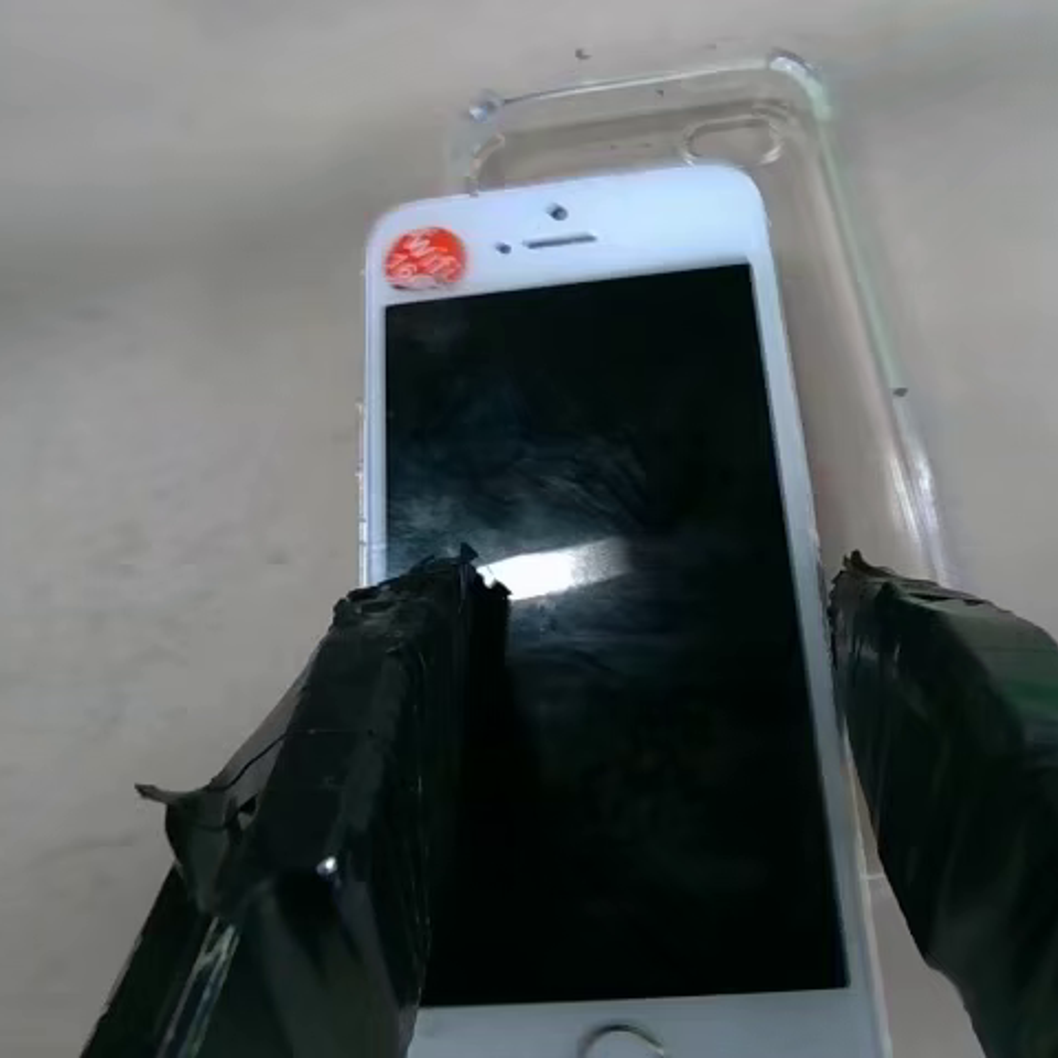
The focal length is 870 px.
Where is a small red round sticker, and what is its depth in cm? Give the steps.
Pixel: (424, 258)
Edge pixels: (384, 257), (466, 257)
Apparent size = 466 - 384 = 82 px
Real size ≈ 1.2 cm
Depth = focal length * real size / apparent size = 870 * 1.2 / 82 = 12.7 cm
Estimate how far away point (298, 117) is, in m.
0.137
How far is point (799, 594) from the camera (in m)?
0.100
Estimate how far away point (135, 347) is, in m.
0.129
